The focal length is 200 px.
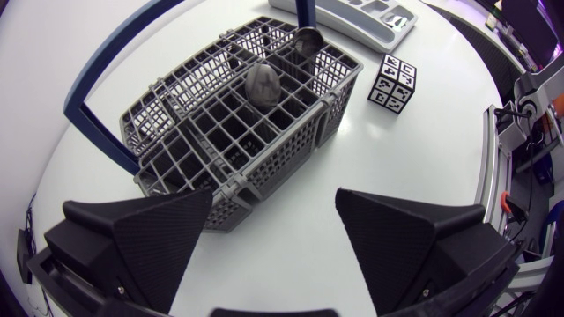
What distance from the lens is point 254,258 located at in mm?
209

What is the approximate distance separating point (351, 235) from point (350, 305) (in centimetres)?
17.8

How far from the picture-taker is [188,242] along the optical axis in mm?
72

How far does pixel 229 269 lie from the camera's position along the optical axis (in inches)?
8.05

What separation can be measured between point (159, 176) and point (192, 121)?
0.179 feet

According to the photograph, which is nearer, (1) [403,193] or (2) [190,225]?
(2) [190,225]

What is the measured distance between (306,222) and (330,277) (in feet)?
0.25

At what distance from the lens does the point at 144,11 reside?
0.08 metres

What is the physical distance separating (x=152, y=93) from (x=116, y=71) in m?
0.43

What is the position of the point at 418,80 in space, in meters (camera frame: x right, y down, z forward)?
(0.284, -0.124, 0.304)

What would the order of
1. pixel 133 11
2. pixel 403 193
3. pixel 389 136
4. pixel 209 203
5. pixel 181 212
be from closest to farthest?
pixel 181 212 → pixel 209 203 → pixel 403 193 → pixel 389 136 → pixel 133 11

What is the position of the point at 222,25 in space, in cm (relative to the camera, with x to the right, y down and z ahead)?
(-12.8, -29.5, 42.6)

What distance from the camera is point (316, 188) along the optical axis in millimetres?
240

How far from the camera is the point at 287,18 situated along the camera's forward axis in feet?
1.35

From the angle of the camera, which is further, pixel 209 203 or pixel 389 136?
pixel 389 136

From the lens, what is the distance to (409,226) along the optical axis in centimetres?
4.8

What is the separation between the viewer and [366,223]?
75 mm

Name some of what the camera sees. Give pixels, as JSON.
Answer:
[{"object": "grey mesh basket", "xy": [291, 151]}]
